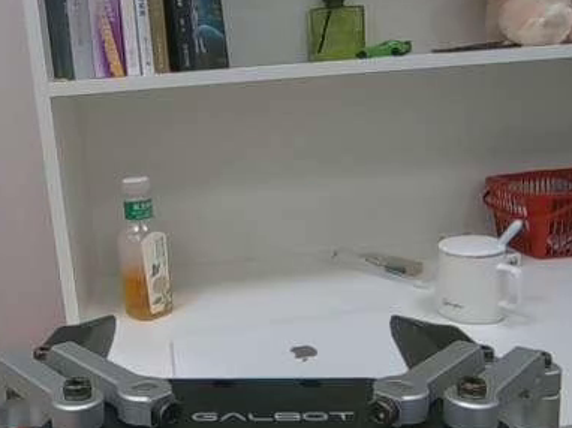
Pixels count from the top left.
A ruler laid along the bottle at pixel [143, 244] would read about 20.3 centimetres.
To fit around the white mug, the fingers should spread 10.0 centimetres.
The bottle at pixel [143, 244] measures 6.8 centimetres across.
